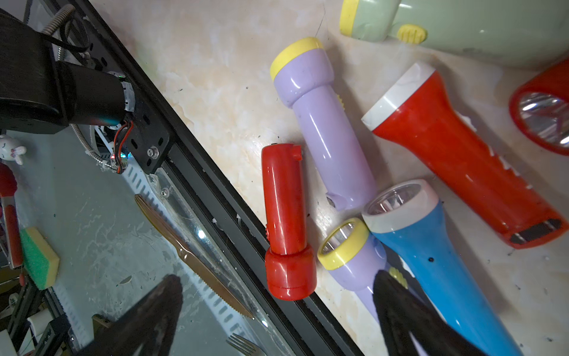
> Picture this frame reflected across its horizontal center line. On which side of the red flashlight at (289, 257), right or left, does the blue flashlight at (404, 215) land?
right
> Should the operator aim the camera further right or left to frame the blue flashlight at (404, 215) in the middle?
right
